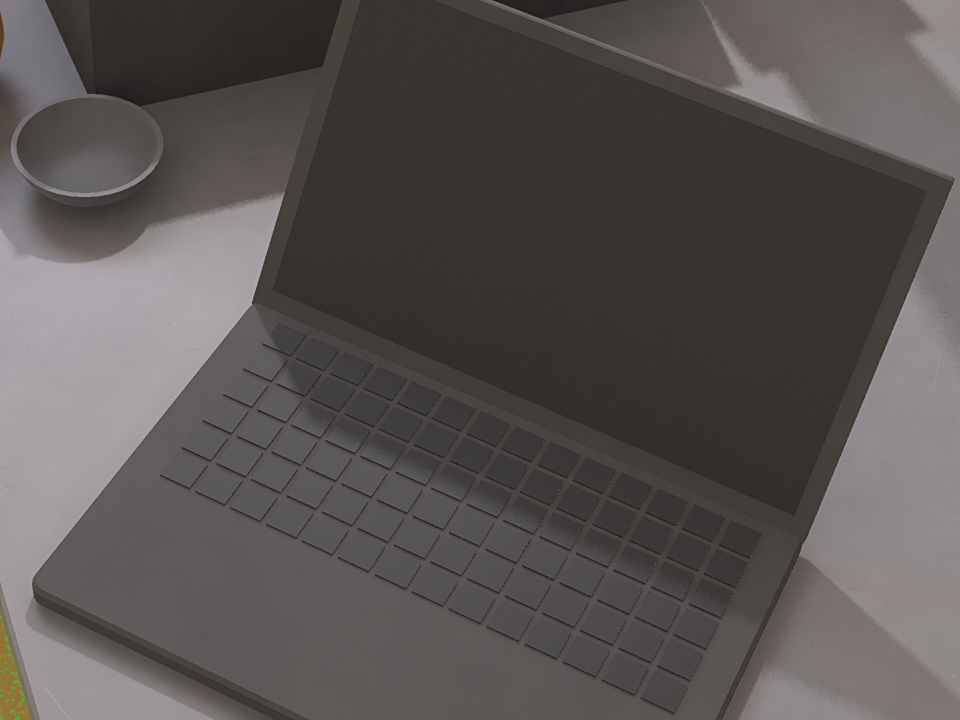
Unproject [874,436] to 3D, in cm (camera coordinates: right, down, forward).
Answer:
(20.0, 3.9, 99.3)

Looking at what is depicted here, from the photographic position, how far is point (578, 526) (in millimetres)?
923

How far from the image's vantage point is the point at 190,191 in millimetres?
1063

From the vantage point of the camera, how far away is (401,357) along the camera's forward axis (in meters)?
0.979

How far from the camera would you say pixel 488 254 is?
95.2 cm

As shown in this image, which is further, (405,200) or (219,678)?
(405,200)

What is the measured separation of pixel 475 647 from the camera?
0.876 metres

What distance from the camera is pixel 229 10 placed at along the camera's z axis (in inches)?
42.49

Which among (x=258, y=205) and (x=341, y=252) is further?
(x=258, y=205)

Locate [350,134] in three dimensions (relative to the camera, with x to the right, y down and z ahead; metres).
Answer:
(-0.064, -0.111, 0.962)

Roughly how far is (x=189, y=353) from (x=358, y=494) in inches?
5.03

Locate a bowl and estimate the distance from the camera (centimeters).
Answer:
[87,149], 107.1 centimeters

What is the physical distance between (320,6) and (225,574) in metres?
0.367

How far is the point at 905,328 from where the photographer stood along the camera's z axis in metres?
1.044

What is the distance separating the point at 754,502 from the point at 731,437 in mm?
33

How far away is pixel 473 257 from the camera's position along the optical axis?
3.133 feet

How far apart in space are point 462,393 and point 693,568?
0.147 metres
